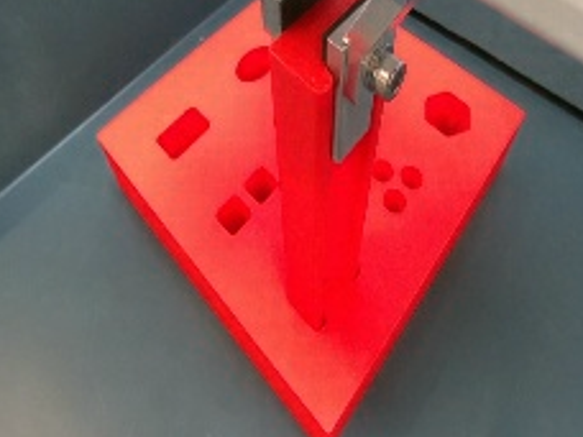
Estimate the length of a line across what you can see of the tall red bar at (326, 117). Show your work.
Actual size ≈ 12.3 cm
Edge pixels: (319, 5), (339, 291)
Apparent size = √((339 - 319)² + (291 - 5)²) = 287 px
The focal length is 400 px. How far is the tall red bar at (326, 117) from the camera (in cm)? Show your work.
Distance from the camera = focal length × actual size / apparent size = 400 × 12.3 / 287 = 17.1 cm
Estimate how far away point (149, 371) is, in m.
0.265
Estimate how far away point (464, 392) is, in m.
0.256
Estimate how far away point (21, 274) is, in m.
0.299
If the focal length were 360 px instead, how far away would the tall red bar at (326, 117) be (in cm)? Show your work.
Distance from the camera = focal length × actual size / apparent size = 360 × 12.3 / 287 = 15.4 cm
